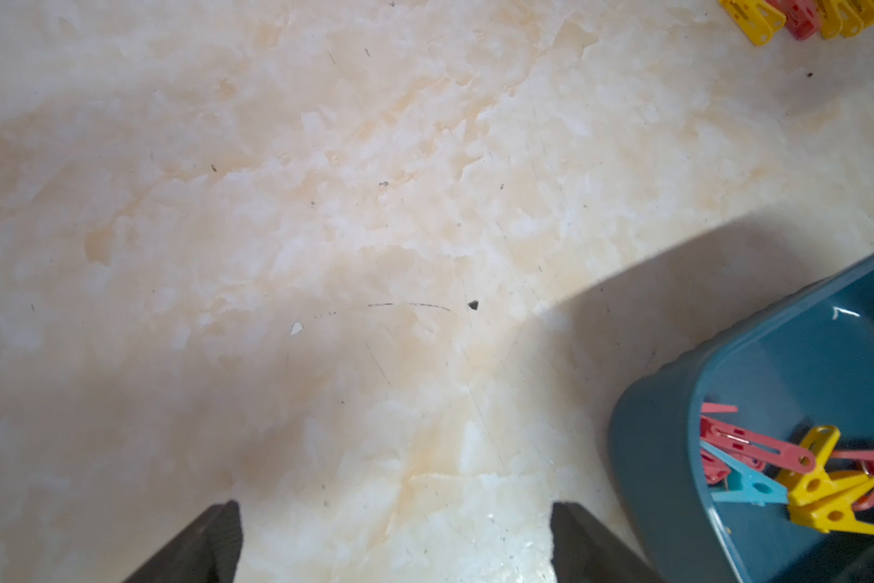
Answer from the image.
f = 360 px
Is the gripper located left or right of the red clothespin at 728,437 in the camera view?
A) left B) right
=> A
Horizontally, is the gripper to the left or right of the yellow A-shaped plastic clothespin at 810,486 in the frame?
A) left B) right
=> A
